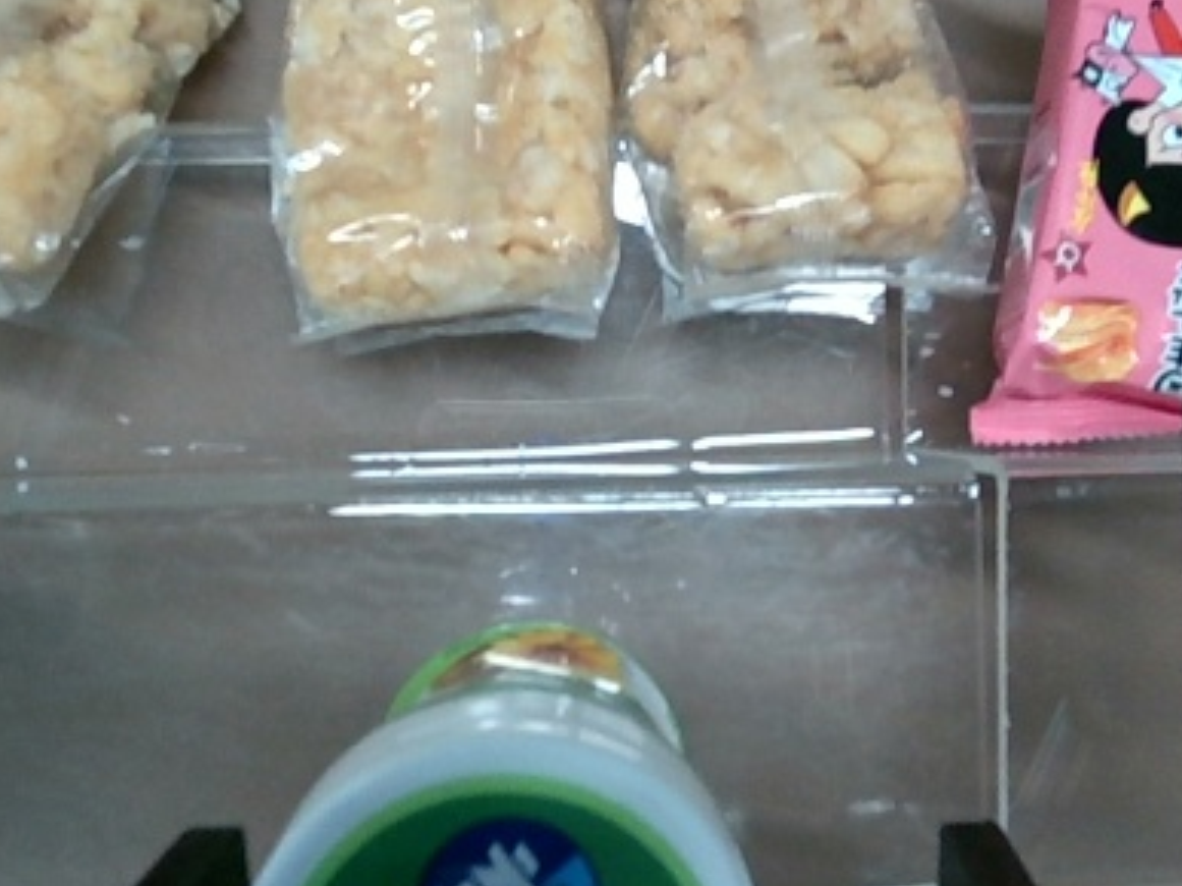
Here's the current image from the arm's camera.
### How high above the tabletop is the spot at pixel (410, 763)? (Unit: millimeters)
170 millimeters.

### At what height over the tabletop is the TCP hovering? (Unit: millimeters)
132 millimeters.

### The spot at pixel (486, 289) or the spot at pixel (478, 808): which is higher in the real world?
The spot at pixel (478, 808).

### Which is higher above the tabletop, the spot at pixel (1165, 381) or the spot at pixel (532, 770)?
The spot at pixel (532, 770).

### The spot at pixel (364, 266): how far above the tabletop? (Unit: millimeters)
50 millimeters.

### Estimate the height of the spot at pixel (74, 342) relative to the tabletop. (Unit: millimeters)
0 millimeters.

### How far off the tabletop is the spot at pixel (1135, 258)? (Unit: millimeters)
67 millimeters.

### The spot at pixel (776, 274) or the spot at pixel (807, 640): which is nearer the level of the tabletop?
The spot at pixel (807, 640).

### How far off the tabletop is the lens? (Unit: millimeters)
289 millimeters.

